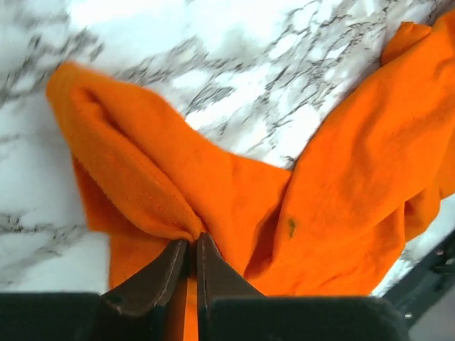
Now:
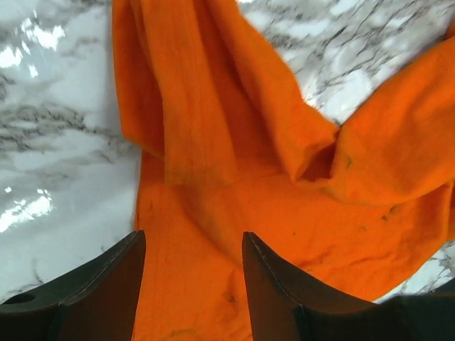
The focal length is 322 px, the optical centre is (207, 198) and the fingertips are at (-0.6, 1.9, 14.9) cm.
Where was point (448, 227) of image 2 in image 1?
[404, 235]
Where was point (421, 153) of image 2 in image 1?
[374, 183]
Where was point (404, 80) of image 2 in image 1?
[349, 110]
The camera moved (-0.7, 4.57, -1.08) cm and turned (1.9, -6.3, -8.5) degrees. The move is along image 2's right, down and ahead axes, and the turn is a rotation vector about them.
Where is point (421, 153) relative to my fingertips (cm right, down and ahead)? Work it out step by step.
Same point in image 1: (374, 183)
Lens distortion: small
With the camera's turn undone = (374, 183) rotated by (-1.9, 6.3, 8.5) degrees = (421, 222)
Shift in y = 222 - 153 = 69 px
Pixels from centre = 222 - 198 = 24 px
Depth = (focal length * move down - pixels from centre * move ahead) / shift = (322 * 4.57 - 24 * (-1.08)) / 69 = (1471.54 - (-25.92)) / 69 = 1497.46 / 69 = 21.7 cm
Right of the camera ~ 14.7 cm
Down from the camera ~ -3.0 cm
From the fingertips = (right, down, depth) - fingertips = (14.7, -3.0, 21.7) - (-0.6, 1.9, 14.9) = (15.3, -4.9, 6.8) cm
Between the fingers? no
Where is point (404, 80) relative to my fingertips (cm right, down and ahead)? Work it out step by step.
Same point in image 1: (349, 110)
Lens distortion: small
With the camera's turn undone = (349, 110) rotated by (-1.9, 6.3, 8.5) degrees = (404, 142)
Shift in y = 142 - 80 = 62 px
Pixels from centre = 142 - 198 = -56 px
Depth = (focal length * move down - pixels from centre * move ahead) / shift = (322 * 4.57 - (-56) * (-1.08)) / 62 = (1471.54 - 60.48) / 62 = 1411.06 / 62 = 22.8 cm
Right of the camera ~ 14.2 cm
Down from the camera ~ -8.4 cm
From the fingertips = (right, down, depth) - fingertips = (14.2, -8.4, 22.8) - (-0.6, 1.9, 14.9) = (14.8, -10.3, 7.9) cm
Between the fingers? no
